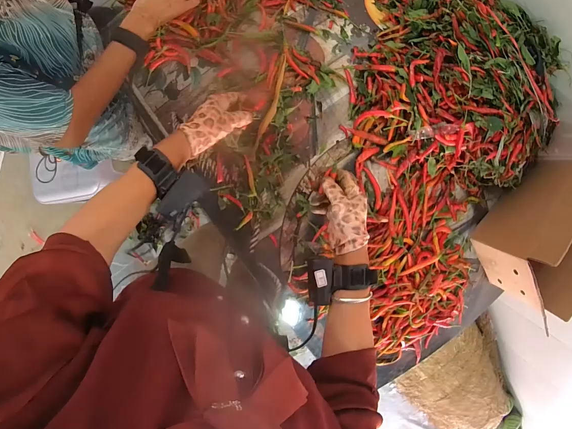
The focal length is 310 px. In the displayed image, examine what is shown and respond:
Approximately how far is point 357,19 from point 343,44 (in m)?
0.069

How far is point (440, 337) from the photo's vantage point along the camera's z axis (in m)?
0.635

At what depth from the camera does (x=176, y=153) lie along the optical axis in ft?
1.289

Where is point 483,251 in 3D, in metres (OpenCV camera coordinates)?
(0.412, 0.083, 0.551)

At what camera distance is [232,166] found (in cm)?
54.1

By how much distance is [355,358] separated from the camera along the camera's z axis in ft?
1.275

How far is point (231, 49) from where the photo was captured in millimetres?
514

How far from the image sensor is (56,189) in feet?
2.481

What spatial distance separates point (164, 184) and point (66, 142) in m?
0.168

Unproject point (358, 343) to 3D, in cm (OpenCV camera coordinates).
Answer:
(10.5, 18.0, 40.2)

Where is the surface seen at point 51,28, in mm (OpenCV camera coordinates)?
(-352, -284, 314)

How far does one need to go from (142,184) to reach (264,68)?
1.007 feet

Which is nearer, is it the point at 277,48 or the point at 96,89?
the point at 96,89

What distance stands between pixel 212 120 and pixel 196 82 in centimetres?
16.7

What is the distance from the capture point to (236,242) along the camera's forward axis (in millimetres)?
577

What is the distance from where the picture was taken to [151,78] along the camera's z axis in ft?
1.685

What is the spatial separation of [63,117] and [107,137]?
226 millimetres

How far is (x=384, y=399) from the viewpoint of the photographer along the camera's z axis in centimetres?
140.3

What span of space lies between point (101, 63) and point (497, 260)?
2.507 ft
